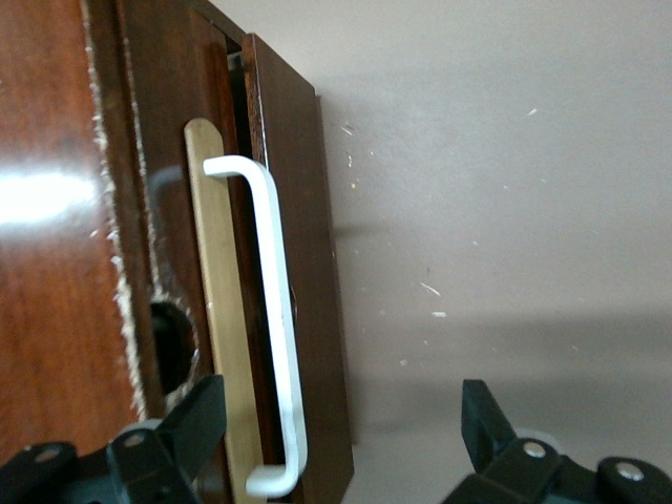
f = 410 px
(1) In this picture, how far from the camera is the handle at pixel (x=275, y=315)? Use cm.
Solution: 18.7
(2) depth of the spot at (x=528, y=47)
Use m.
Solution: 0.285
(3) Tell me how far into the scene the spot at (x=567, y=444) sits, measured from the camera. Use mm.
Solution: 301
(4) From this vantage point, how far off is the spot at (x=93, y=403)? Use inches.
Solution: 6.2
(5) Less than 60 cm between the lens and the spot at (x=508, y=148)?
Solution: yep
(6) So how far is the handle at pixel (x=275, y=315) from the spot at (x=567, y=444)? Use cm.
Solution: 25.7
